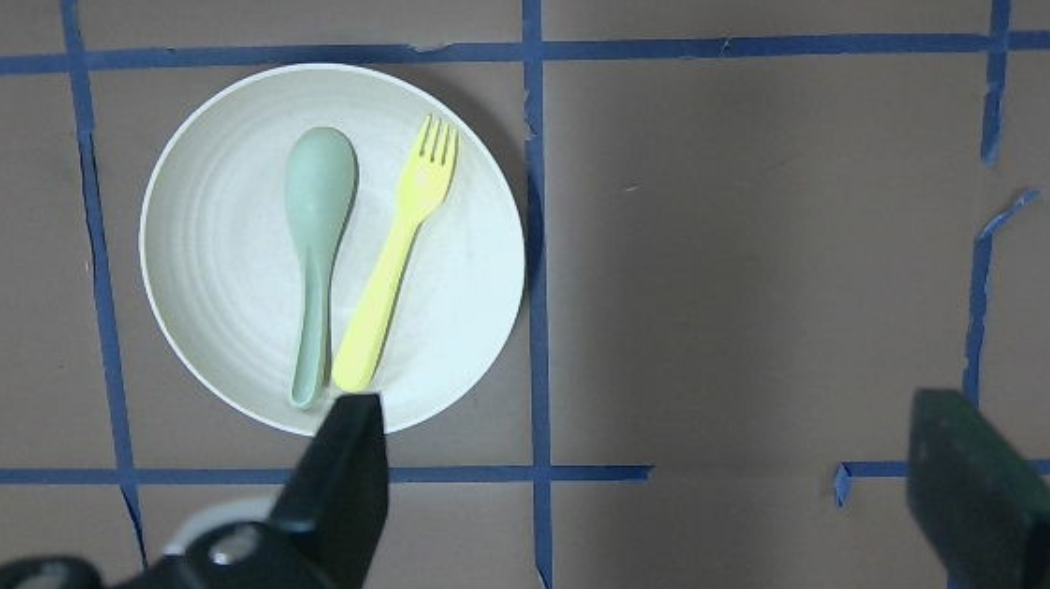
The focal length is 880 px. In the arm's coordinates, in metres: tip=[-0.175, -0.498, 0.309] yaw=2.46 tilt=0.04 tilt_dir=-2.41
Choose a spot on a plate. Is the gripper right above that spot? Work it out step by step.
Plate: pixel (216, 244)
Where the gripper would land: (613, 179)
Offset right in the image ~ -0.212 m
Offset up in the image ~ -0.031 m
Image right, in the arm's axes = (cos(yaw), sin(yaw)) = (cos(2.46), sin(2.46)) = (-0.777, 0.630)
Image up, in the arm's axes = (-sin(yaw), cos(yaw)) = (-0.630, -0.777)
Move = offset right * image right + offset up * image up = -0.212 * (-0.777, 0.630) + (-0.031) * (-0.630, -0.777) = (0.184, -0.109) m
New position = tip + move = (-0.175, -0.498) + (0.184, -0.109) = (0.009, -0.607) m
Distance to move = sqrt(0.184**2 + (-0.109)**2) = 0.214 m
Lined up (within 0.02 m)? 0.214 >= 0.02, so no
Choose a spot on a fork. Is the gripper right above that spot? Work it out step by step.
Fork: pixel (427, 169)
Where the gripper would land: (613, 179)
Offset right in the image ~ -0.096 m
Offset up in the image ~ 0.009 m
Image right, in the arm's axes = (cos(yaw), sin(yaw)) = (cos(2.46), sin(2.46)) = (-0.777, 0.630)
Image up, in the arm's axes = (-sin(yaw), cos(yaw)) = (-0.630, -0.777)
Move = offset right * image right + offset up * image up = -0.096 * (-0.777, 0.630) + 0.009 * (-0.630, -0.777) = (0.069, -0.067) m
New position = tip + move = (-0.175, -0.498) + (0.069, -0.067) = (-0.106, -0.565) m
Distance to move = sqrt(0.069**2 + (-0.067)**2) = 0.096 m
Lined up (within 0.02 m)? 0.096 >= 0.02, so no
